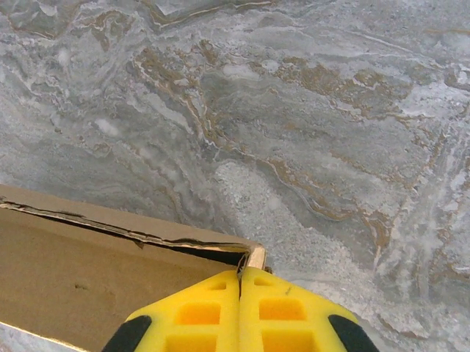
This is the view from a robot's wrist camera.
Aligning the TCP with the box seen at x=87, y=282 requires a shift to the left.
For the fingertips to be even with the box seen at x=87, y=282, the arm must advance 0.014 m.
